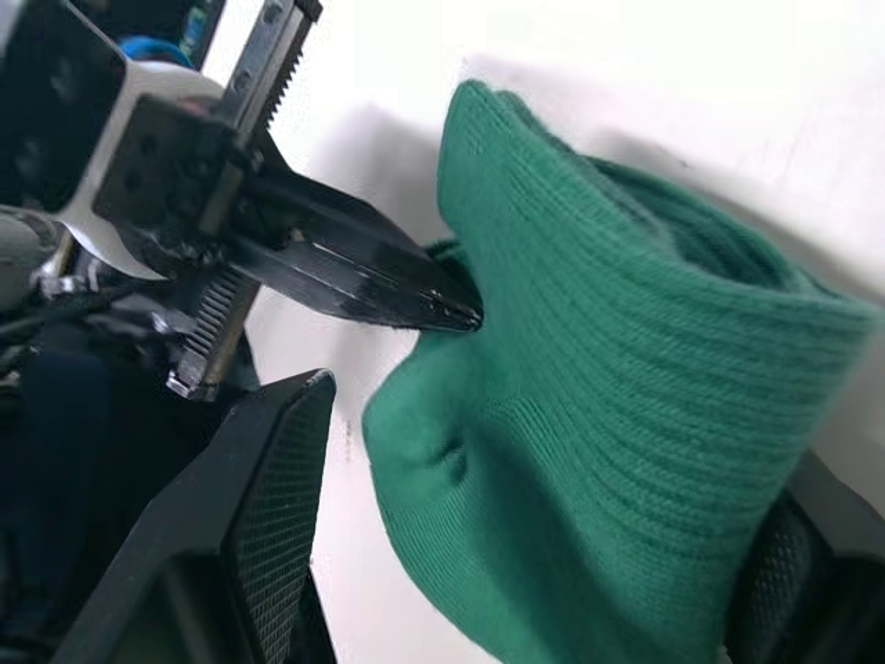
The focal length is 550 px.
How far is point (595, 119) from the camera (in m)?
0.140
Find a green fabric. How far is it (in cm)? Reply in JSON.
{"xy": [622, 458], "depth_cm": 6.6}
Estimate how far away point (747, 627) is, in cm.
6.7
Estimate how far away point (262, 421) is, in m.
0.076
